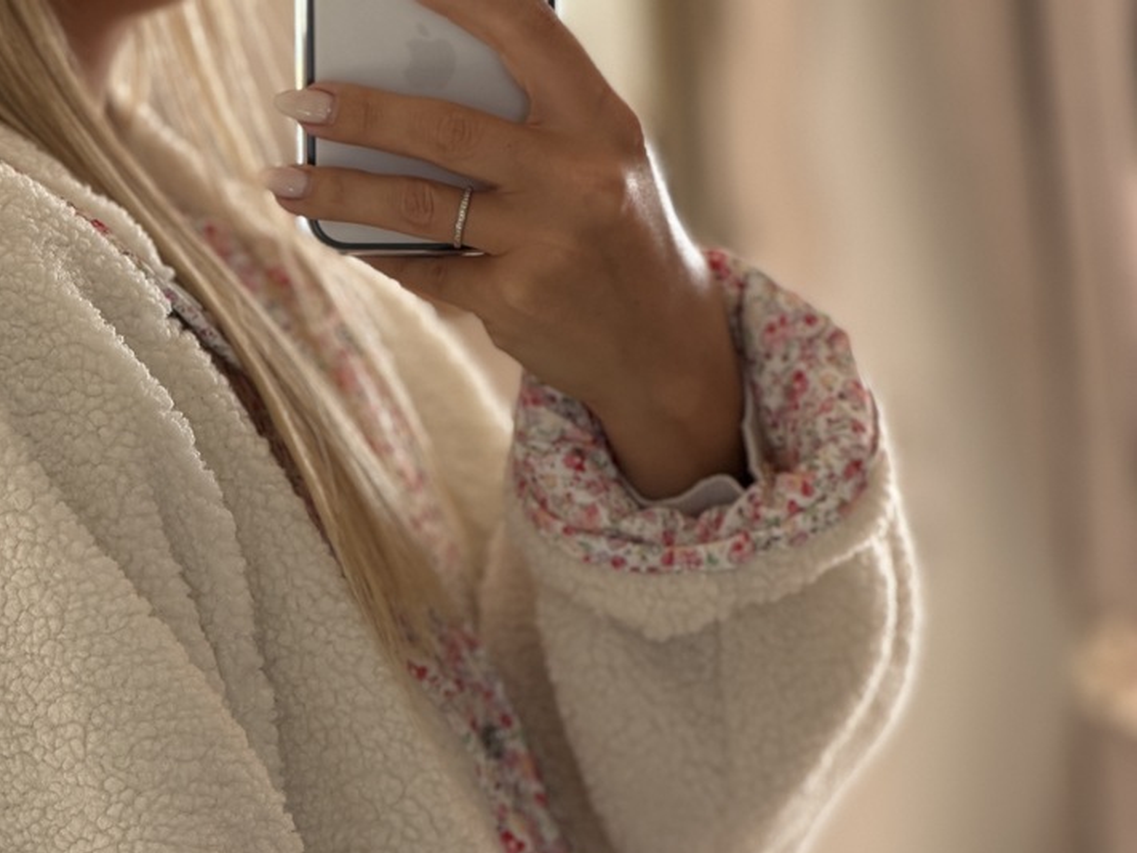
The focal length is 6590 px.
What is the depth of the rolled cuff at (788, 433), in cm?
199.0
